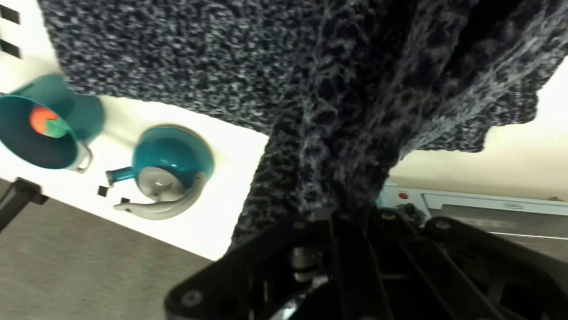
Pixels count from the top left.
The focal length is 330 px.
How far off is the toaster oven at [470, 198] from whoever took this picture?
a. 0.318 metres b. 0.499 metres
b. 0.499 metres
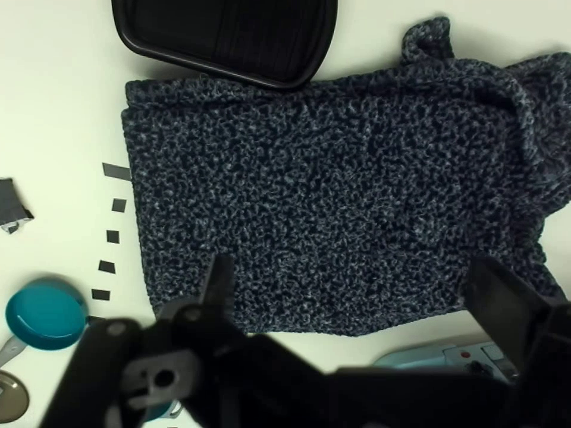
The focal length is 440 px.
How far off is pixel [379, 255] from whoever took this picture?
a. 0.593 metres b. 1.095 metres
a. 0.593 metres
